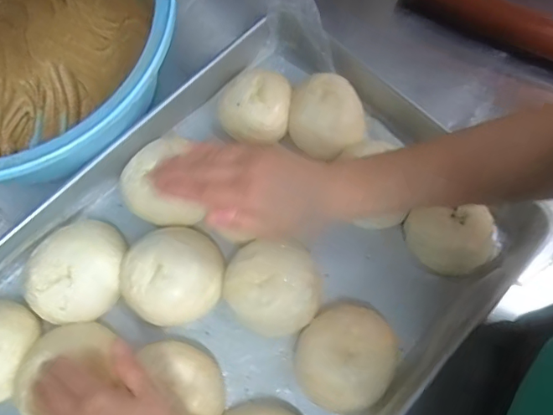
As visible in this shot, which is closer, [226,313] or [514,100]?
[226,313]

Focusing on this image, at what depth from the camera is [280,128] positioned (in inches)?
21.19

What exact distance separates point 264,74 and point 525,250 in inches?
13.35

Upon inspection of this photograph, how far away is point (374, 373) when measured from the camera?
44.8 centimetres

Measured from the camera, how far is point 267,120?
0.531m

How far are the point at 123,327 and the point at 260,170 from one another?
0.246 metres

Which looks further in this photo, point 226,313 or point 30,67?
point 30,67

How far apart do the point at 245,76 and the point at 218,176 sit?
8.38 inches

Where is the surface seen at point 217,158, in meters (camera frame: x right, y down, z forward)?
(-0.049, -0.041, 0.393)

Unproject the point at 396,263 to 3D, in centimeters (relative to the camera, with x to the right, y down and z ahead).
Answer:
(13.1, 6.1, 51.7)

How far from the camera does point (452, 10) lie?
0.611 metres

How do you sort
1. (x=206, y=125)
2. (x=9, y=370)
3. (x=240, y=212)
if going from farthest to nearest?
(x=206, y=125)
(x=9, y=370)
(x=240, y=212)

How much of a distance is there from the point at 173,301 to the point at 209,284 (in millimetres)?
39

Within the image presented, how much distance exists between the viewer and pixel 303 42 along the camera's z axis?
57.8 centimetres

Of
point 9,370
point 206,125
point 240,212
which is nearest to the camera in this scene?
point 240,212

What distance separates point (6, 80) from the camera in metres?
0.570

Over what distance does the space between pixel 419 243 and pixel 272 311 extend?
0.559 ft

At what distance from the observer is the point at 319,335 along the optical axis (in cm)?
45.6

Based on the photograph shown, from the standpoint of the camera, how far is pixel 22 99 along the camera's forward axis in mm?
571

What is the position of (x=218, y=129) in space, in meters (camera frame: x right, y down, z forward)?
(-0.070, -0.094, 0.570)

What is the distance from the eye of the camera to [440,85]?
591mm

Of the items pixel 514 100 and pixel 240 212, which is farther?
pixel 514 100

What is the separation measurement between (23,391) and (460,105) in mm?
567
